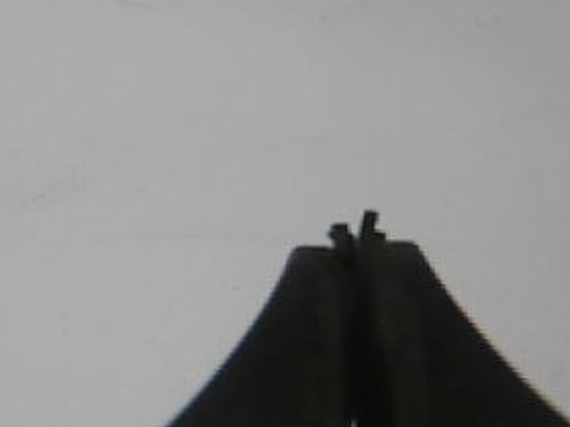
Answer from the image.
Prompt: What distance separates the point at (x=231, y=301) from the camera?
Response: 320 mm

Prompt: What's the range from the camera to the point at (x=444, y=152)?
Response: 339 mm

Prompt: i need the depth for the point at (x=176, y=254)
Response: 325 mm

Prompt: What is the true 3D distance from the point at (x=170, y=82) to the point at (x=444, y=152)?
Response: 97 mm

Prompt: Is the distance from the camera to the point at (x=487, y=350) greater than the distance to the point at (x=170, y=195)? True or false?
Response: false

